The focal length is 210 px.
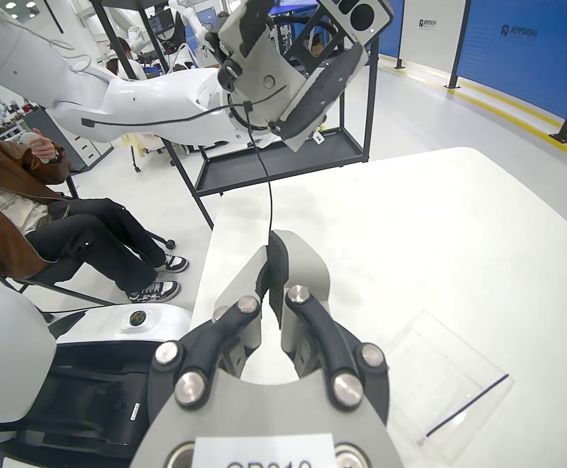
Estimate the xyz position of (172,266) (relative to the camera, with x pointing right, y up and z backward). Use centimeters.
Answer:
(-46.3, -17.0, -94.6)

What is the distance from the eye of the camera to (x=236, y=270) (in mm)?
348

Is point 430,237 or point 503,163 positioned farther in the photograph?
point 503,163

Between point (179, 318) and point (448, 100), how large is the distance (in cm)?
220.3

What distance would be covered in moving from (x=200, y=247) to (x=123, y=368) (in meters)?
0.63

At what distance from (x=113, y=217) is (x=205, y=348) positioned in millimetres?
887

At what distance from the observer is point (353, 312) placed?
270mm

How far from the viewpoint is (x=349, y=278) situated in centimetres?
30.3

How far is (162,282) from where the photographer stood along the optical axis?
87.0cm

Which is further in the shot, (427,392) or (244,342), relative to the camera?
(427,392)

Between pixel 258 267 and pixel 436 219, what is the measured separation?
350 millimetres

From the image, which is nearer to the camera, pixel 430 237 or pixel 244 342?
pixel 244 342

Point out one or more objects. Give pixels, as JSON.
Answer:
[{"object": "black zip tie", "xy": [270, 195]}]

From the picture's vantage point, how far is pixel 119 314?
53.8 cm

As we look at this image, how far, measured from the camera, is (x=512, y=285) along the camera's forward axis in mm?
250

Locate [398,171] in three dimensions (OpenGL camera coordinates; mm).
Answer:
(241, 112, -430)

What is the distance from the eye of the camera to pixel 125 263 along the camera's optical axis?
75.5 centimetres

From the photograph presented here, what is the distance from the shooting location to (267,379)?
9.41 inches
